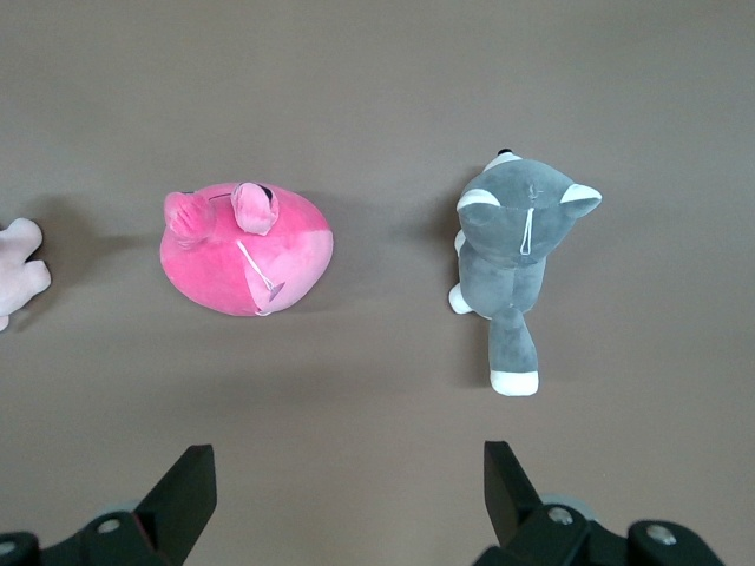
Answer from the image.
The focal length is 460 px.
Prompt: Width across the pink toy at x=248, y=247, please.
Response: 0.185 metres.

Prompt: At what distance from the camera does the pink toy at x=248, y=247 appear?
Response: 0.451 metres.

